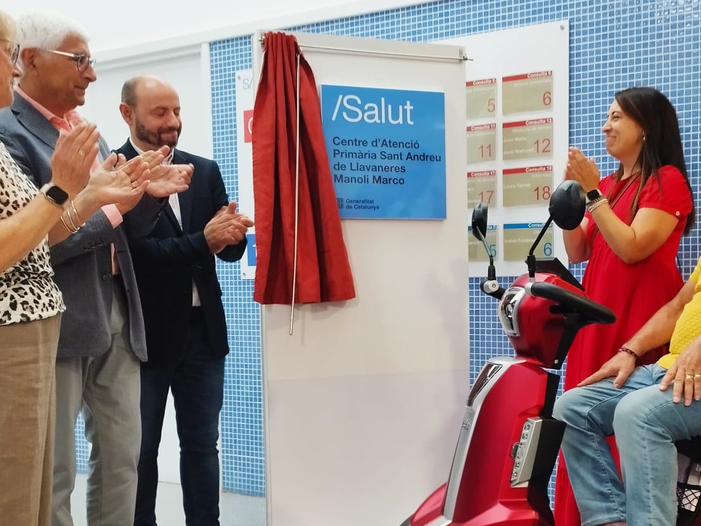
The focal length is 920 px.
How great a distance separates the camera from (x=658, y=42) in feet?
10.7

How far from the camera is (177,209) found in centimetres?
311

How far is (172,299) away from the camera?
302 cm

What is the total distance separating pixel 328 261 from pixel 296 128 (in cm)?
43

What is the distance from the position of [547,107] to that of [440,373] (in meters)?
1.14

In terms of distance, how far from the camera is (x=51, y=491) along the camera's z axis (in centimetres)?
224

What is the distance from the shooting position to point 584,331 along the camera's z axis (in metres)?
2.77

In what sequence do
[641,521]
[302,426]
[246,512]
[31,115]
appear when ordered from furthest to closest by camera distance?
[246,512]
[302,426]
[31,115]
[641,521]

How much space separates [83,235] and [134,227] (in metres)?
0.43

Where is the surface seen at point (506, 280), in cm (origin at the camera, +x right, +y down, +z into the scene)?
(63, 7, 366)

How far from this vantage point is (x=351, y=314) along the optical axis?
3083 mm

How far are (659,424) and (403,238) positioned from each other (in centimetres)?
125

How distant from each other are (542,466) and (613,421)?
252 millimetres

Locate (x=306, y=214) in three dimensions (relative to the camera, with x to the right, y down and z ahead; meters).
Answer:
(-0.14, -0.15, 2.98)

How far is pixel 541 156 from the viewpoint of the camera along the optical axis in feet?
11.6

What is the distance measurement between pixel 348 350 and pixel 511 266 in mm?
905

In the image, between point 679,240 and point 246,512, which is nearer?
point 679,240

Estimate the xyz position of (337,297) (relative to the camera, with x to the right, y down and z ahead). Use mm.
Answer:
(-38, 112, 2991)

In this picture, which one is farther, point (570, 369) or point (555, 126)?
point (555, 126)

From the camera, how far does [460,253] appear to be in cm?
319

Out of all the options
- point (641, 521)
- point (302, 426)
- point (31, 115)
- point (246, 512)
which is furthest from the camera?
point (246, 512)

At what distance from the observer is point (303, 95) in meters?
2.99

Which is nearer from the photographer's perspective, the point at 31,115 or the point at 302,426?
the point at 31,115
